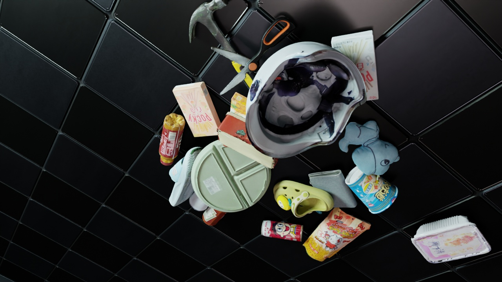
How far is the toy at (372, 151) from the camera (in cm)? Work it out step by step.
Edge pixels: (347, 124), (388, 169)
True span ≈ 15.0 cm
Span in the image = √((388 − 347)² + (169 − 124)²) = 61 px
Focal length ≈ 360 px
Distance from the camera = focal length × true span / span in the image = 360 × 15.0 / 61 = 88.5 cm
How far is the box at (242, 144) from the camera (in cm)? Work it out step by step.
Edge pixels: (217, 128), (277, 159)
True span ≈ 17.3 cm
Span in the image = √((277 − 217)² + (159 − 128)²) = 68 px
Distance from the camera = focal length × true span / span in the image = 360 × 17.3 / 68 = 91.6 cm
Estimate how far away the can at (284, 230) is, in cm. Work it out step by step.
Edge pixels: (261, 227), (302, 233)
True span ≈ 13.7 cm
Span in the image = √((302 − 261)² + (233 − 227)²) = 41 px
Distance from the camera = focal length × true span / span in the image = 360 × 13.7 / 41 = 120.3 cm
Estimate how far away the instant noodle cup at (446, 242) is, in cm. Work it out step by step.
Edge pixels: (414, 246), (480, 232)
True span ≈ 19.4 cm
Span in the image = √((480 − 414)² + (246 − 232)²) = 67 px
Distance from the camera = focal length × true span / span in the image = 360 × 19.4 / 67 = 104.2 cm
